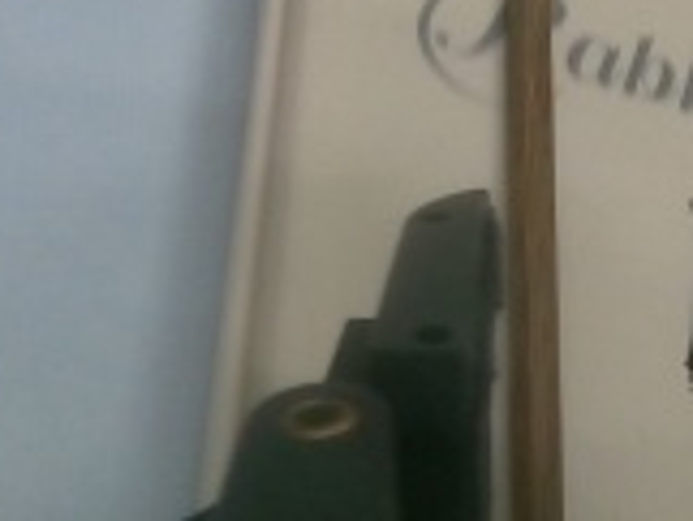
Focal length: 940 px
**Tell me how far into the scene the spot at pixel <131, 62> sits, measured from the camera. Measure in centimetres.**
14 cm

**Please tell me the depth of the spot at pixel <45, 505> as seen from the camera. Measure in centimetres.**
12 cm

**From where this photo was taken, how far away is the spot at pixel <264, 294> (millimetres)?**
132 mm

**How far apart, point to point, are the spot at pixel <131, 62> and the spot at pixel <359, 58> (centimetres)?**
4 cm

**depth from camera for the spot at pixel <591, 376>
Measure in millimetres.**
144 mm

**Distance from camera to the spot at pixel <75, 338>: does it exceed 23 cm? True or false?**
False

